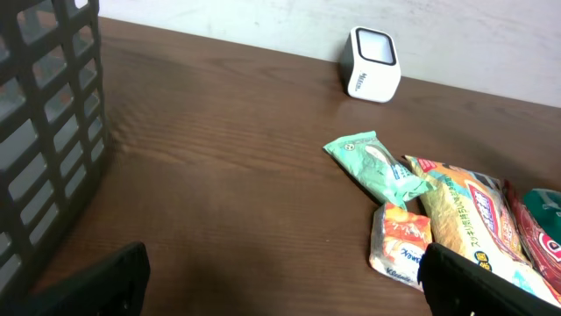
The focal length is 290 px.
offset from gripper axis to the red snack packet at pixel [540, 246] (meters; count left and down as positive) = [-0.28, 0.14]
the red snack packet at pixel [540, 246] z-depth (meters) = 0.30
